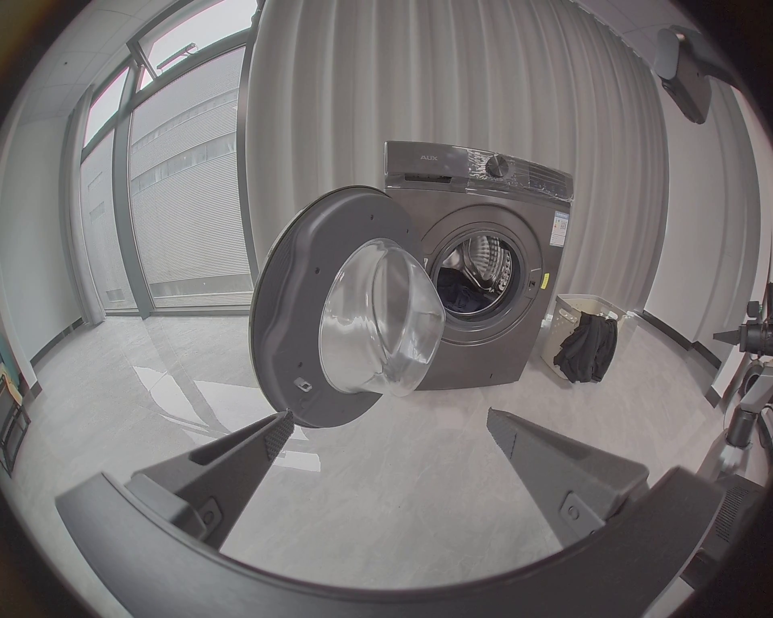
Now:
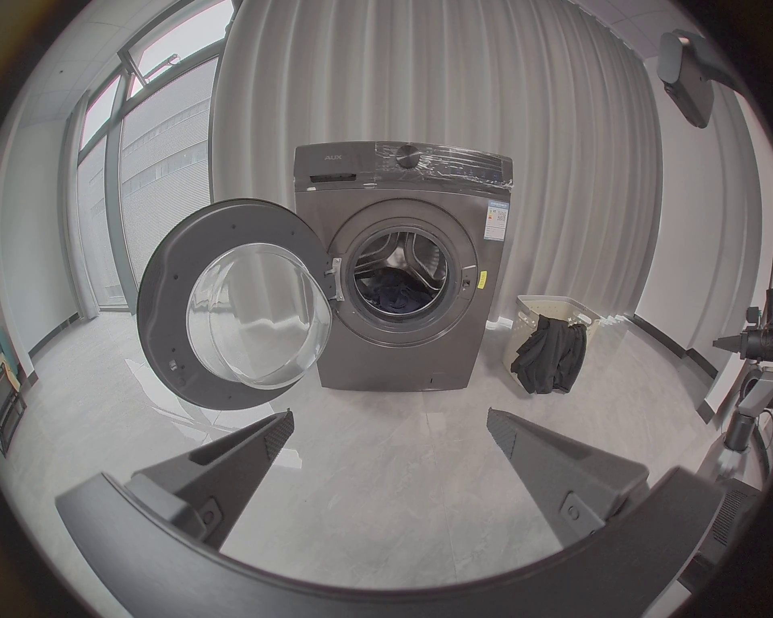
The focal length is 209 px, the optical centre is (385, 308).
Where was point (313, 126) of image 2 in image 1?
[358, 124]
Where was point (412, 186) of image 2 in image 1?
[498, 194]
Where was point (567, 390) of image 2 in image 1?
[599, 379]
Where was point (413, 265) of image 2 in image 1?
[468, 266]
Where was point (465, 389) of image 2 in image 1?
[516, 382]
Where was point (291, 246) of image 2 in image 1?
[404, 245]
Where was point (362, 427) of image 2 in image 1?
[434, 426]
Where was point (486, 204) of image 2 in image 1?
[553, 214]
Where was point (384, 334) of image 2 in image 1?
[457, 333]
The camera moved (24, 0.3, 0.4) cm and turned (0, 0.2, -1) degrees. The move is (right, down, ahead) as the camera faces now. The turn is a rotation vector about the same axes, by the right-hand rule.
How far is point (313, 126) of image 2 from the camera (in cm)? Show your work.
Match in image 1: (358, 124)
Lens distortion: too large to triangulate
Depth by eye ≈ 76.9 cm
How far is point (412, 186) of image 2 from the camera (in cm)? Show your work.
Match in image 1: (498, 194)
Lens distortion: too large to triangulate
Depth by eye ≈ 47.5 cm
